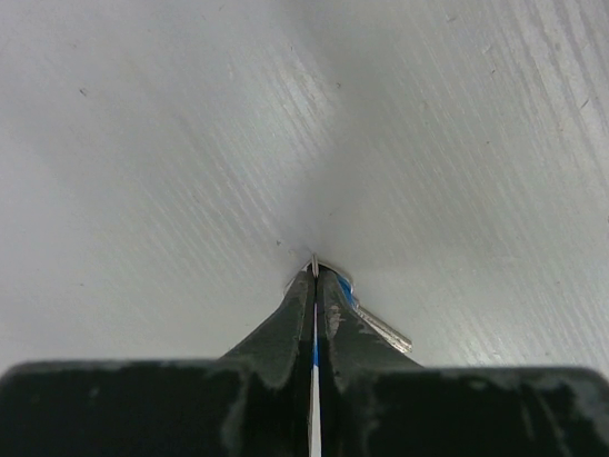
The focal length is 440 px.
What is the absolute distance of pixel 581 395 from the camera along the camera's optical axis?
3.1 centimetres

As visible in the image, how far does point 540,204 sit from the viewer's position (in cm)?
12.8

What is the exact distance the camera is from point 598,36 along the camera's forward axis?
105mm

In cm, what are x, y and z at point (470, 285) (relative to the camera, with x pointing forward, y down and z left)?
(14.5, 1.9, -5.7)

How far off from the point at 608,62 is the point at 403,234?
0.073 meters

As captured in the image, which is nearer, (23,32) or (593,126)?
(593,126)

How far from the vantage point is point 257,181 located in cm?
14.4

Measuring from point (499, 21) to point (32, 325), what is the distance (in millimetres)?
219

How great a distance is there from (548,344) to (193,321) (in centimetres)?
13.5

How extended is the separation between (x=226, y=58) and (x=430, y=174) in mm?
70

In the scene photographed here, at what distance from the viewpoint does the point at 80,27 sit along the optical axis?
132 millimetres

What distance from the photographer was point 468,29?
11.1 cm

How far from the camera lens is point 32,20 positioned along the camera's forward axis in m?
0.134

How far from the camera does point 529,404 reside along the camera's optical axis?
3.1cm

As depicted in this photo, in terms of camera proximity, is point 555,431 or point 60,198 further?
point 60,198

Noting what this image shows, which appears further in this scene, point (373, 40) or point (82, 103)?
point (82, 103)

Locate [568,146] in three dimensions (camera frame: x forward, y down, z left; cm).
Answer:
(11.9, -2.3, -7.5)

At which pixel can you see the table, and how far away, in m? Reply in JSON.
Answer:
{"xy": [182, 125], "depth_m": 0.140}

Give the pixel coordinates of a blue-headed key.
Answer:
[347, 290]
